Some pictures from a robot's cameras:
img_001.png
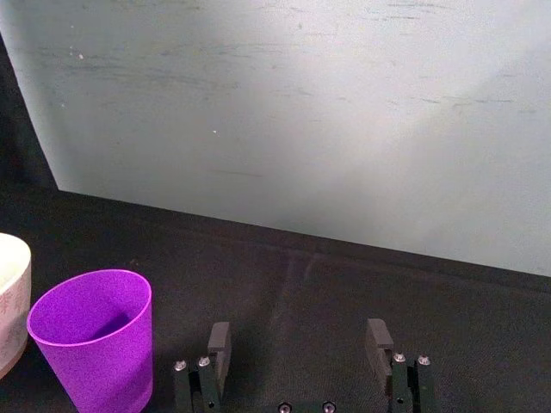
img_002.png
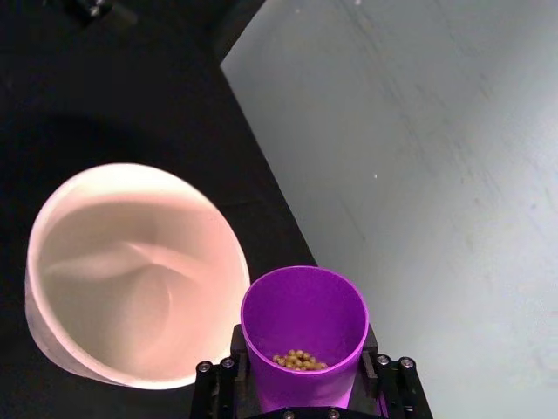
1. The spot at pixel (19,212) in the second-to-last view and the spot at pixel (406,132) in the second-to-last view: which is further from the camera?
spot at pixel (406,132) in the second-to-last view
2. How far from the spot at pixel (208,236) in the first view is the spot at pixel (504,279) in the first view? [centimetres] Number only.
33
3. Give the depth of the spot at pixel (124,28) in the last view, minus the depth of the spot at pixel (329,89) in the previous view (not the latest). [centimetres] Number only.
-38
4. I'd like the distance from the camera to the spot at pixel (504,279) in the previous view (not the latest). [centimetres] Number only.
36
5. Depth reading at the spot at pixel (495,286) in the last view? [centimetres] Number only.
61
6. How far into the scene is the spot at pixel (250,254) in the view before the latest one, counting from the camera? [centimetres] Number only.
39
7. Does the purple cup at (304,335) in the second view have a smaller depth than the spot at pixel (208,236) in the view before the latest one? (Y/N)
Y
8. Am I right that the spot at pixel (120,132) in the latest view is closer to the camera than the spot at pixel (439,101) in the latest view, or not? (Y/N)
Y
